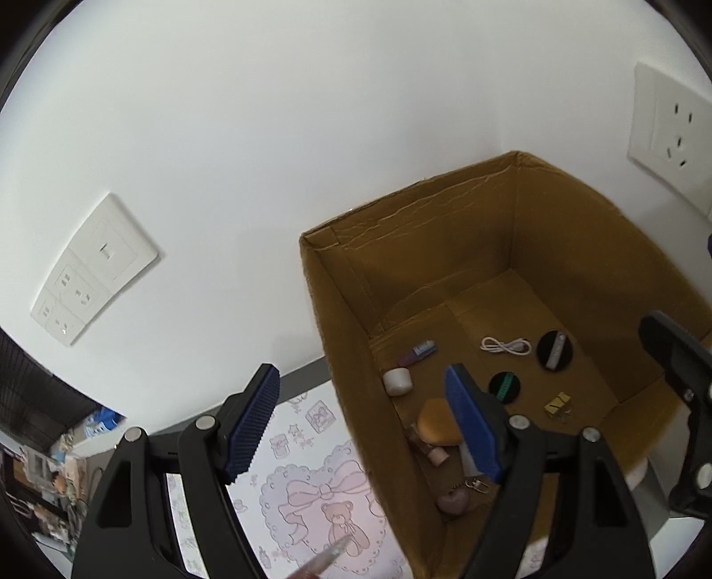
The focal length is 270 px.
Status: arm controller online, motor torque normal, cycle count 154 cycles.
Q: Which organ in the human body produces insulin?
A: The pancreas
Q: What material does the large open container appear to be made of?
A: It appears to be made of cardboard.
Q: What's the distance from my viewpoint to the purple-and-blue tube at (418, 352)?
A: 35.1 cm
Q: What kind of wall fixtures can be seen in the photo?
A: White electrical socket panels
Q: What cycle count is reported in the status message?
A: 154 cycles
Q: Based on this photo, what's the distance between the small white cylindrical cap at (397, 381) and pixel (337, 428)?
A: 11.4 cm
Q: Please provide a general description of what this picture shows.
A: An open brown box holding assorted small items stands near white walls, with black and blue gripper fingers in the foreground.
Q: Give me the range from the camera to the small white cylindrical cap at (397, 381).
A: 32.3 cm
